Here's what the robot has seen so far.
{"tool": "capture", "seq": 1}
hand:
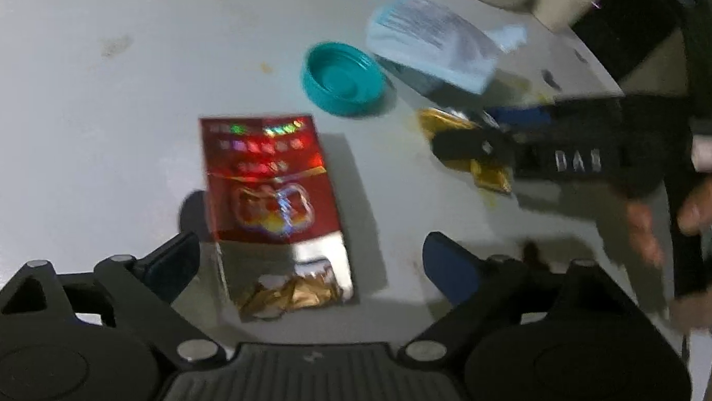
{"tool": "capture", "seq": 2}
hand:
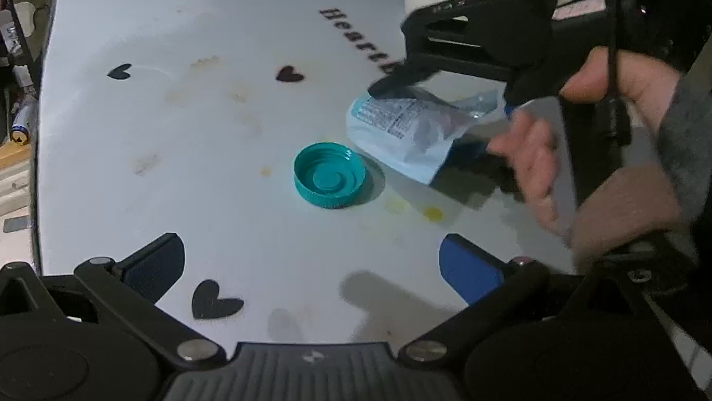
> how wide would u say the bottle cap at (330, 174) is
Approximately 49 millimeters
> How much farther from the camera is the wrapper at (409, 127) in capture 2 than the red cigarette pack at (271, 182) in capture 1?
90 millimeters
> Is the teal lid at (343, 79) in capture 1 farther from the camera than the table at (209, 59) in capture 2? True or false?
False
